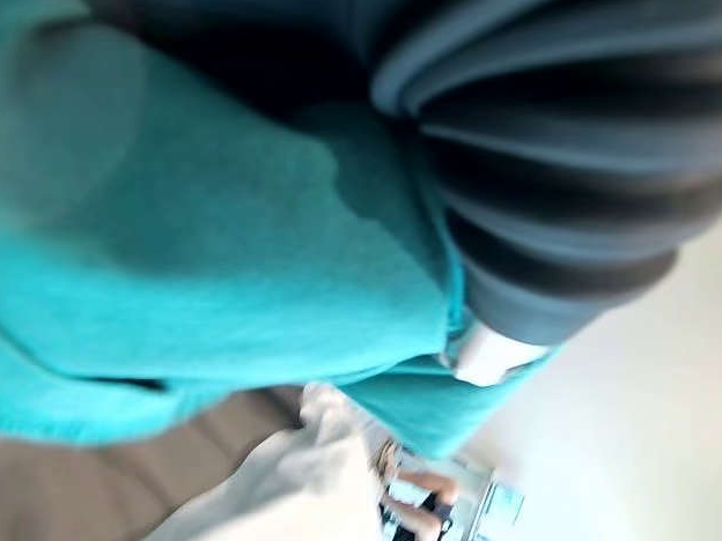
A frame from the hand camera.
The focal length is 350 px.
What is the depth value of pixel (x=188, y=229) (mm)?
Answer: 76 mm.
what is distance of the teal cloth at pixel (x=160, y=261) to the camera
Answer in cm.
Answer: 7.4 cm.
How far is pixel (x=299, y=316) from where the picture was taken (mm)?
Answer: 87 mm.
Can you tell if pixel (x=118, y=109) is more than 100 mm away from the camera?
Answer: No.
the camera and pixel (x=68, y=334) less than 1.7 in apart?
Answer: No.
